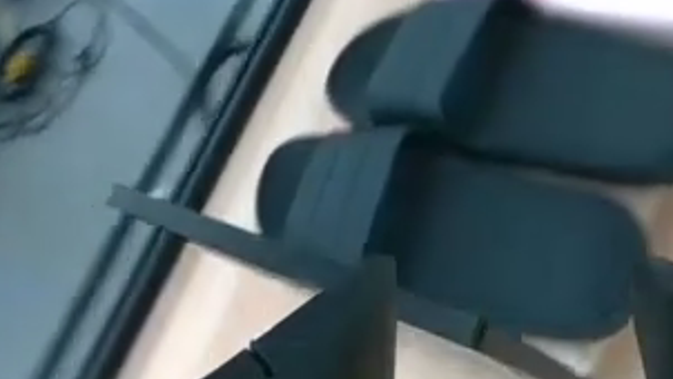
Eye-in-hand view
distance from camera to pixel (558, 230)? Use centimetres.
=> 33.6
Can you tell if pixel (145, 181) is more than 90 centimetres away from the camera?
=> yes
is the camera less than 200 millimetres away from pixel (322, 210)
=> no
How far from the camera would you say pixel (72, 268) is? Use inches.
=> 75.8
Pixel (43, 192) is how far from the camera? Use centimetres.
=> 211.4
